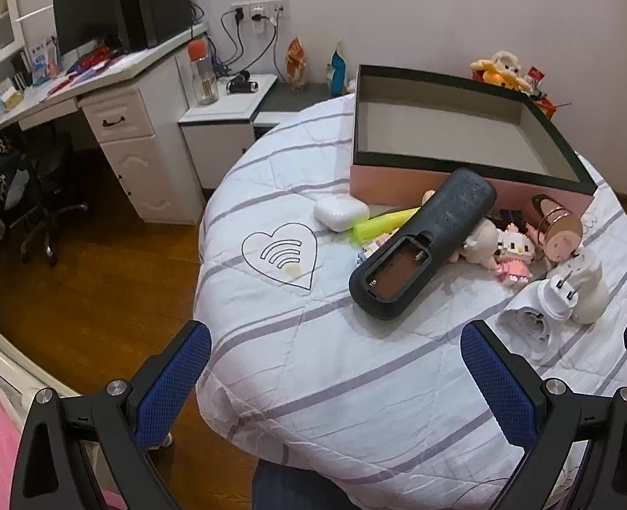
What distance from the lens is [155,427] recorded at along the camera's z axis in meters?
0.067

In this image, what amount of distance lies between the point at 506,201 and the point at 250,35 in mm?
1226

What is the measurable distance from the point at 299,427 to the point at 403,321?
10.7cm

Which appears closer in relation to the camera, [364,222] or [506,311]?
[506,311]

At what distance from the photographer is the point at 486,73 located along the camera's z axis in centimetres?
80.3

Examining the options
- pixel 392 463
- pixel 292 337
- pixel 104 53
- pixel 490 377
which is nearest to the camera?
pixel 490 377

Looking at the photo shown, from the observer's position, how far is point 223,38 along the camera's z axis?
1010 millimetres

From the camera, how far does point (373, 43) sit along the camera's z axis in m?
0.979

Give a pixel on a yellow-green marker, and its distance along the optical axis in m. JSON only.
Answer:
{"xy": [382, 223], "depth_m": 0.253}

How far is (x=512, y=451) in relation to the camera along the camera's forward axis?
0.144 metres

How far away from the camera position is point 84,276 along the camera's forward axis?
1.125m

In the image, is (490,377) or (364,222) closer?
(490,377)

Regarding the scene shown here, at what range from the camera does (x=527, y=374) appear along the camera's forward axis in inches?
2.67

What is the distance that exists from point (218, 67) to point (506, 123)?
47.67 inches

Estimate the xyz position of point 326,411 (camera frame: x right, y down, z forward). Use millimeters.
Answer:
(7, 104, 181)

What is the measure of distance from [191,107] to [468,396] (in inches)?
48.32

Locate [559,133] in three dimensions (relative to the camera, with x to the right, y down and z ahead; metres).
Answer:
(0.324, -0.157, 0.275)

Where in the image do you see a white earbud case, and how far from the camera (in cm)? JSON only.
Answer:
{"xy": [341, 214], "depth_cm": 25.8}

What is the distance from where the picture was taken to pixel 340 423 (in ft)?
0.577
